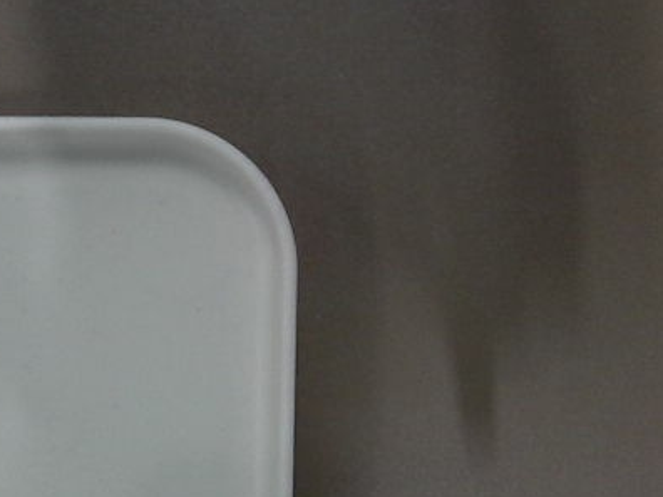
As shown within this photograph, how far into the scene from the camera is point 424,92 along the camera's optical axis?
189mm

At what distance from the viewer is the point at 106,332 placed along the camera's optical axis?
19.1 cm

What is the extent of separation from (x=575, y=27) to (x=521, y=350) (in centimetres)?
7.9

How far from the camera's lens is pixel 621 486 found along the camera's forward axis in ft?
0.658

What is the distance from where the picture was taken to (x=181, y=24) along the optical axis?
0.185 m

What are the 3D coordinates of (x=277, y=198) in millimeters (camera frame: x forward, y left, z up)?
(187, 13, 12)

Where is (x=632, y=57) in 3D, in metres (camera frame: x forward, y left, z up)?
(0.190, -0.071, 0.046)

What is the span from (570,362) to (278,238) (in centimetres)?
7.8

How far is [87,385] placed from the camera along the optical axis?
192 mm

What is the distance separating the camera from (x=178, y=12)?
185mm

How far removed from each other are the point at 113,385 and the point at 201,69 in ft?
0.269

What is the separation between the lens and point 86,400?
19.3 cm

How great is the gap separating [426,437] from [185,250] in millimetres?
77

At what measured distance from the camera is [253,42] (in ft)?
0.611

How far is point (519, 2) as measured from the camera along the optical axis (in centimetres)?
18.8

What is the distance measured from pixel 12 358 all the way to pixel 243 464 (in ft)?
0.211

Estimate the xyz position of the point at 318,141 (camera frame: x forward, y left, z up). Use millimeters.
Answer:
(189, 3, 26)

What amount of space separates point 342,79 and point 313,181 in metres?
0.026
